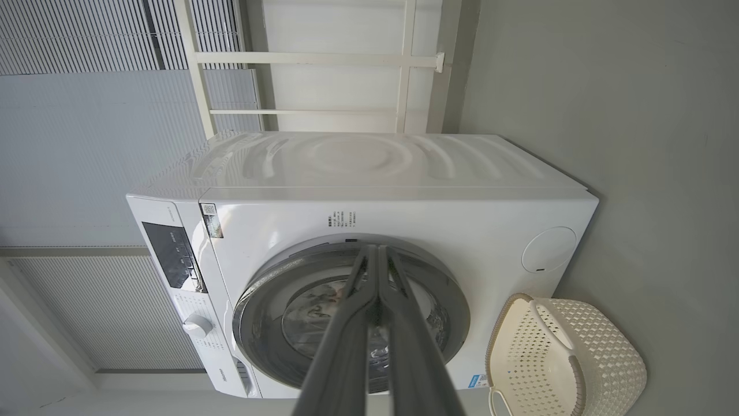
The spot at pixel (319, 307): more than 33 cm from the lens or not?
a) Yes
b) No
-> a
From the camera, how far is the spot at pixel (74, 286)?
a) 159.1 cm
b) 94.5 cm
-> a
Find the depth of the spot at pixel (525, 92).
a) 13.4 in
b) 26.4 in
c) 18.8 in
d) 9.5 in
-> b
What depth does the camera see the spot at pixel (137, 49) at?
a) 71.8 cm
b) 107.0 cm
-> b
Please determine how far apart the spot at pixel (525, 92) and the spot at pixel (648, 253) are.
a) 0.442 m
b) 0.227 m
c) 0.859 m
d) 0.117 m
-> a
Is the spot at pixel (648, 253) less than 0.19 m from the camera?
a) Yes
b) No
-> b
